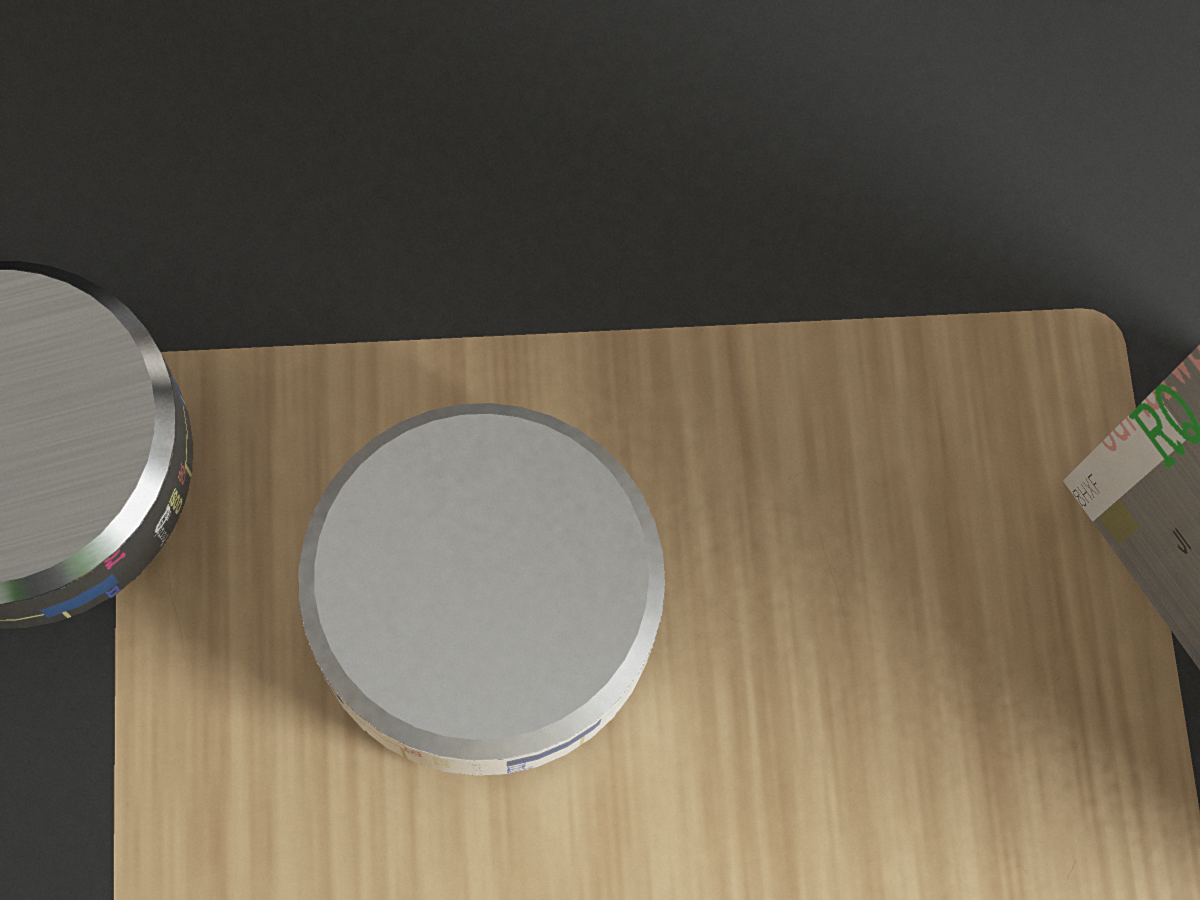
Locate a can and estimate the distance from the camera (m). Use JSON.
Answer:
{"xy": [482, 588], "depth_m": 0.433}

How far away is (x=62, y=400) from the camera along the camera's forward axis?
0.44 meters

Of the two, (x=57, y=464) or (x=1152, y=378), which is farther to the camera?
(x=1152, y=378)

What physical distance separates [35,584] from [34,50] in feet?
0.52

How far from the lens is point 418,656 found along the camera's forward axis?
428 mm

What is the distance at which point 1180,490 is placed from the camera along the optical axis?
1.407 ft

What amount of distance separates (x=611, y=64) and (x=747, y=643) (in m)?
0.16

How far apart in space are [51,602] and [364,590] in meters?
0.07

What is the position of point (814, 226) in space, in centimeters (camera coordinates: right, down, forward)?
(5.7, -5.9, 50.2)

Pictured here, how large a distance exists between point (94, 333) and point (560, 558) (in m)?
0.12

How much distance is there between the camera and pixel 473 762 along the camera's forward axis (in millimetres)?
429

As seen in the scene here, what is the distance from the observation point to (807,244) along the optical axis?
1.642 feet

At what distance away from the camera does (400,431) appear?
0.44 m

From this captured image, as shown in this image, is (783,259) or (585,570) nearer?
(585,570)

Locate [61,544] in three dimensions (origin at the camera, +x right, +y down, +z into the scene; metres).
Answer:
(-0.123, 0.022, 0.432)

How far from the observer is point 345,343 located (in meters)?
0.49

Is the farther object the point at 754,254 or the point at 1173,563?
the point at 754,254

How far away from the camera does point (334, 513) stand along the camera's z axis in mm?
437
